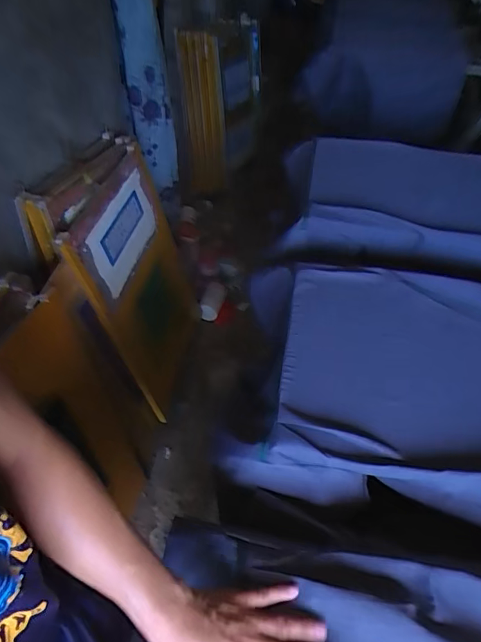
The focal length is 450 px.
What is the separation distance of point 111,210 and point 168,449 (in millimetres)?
840

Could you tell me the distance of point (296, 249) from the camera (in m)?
1.068

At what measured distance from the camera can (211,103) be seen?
76.43 inches

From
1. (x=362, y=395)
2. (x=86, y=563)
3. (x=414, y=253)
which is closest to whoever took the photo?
(x=86, y=563)

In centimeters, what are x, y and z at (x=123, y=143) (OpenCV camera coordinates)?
(-37.2, -56.6, 144.0)

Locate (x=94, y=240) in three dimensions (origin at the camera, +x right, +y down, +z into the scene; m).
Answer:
(-0.382, -0.210, 1.187)

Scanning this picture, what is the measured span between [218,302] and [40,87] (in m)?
1.035

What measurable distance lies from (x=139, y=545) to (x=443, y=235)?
856 mm

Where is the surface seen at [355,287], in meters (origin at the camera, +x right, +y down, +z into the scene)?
(0.221, -0.065, 0.868)

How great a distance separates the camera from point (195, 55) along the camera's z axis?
6.304ft

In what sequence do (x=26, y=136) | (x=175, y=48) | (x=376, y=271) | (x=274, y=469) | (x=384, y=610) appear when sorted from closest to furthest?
1. (x=384, y=610)
2. (x=274, y=469)
3. (x=376, y=271)
4. (x=26, y=136)
5. (x=175, y=48)

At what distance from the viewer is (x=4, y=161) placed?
41.30 inches

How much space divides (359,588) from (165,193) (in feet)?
5.931

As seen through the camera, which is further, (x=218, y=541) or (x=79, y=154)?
(x=79, y=154)

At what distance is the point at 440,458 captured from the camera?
62.5 centimetres

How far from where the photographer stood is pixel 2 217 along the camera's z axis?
1031mm

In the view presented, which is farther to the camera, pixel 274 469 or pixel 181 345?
pixel 181 345

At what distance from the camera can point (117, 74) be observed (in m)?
1.496

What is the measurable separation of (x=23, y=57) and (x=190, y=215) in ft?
4.432

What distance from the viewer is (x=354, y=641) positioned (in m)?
0.466

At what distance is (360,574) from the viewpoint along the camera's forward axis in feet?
1.664

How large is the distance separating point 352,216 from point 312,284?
0.239 meters

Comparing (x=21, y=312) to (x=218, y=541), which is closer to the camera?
(x=218, y=541)
